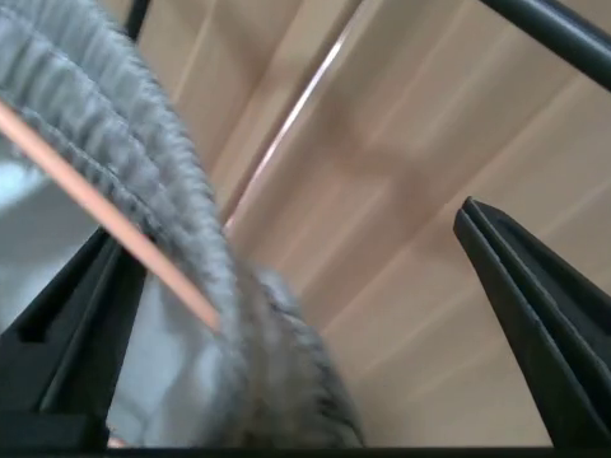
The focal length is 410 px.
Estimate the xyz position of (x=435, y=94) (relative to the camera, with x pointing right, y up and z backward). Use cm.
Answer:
(15.7, 16.2, -50.8)

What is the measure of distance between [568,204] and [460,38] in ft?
0.760

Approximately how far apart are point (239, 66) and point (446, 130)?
1.004 feet

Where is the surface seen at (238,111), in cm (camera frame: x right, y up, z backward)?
(-10.5, 18.4, -64.0)

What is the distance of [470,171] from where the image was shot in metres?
0.534

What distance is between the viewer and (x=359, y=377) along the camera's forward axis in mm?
785

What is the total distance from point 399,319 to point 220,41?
514mm

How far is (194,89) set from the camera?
0.657 metres

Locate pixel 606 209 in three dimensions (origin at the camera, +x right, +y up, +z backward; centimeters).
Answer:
(34.1, 2.2, -48.7)

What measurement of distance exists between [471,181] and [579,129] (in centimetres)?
12.4

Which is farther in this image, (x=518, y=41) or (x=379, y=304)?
(x=379, y=304)

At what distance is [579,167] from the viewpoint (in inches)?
19.00

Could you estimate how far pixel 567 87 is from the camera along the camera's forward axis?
0.456 metres

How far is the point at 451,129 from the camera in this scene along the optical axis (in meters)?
0.519

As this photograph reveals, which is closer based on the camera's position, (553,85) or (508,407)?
(553,85)

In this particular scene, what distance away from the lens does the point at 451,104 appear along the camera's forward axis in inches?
19.94

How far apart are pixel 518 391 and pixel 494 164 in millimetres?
355

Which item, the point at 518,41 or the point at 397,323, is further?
the point at 397,323

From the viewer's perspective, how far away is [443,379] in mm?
700

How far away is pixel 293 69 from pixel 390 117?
0.493 feet

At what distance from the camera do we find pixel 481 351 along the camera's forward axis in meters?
0.645
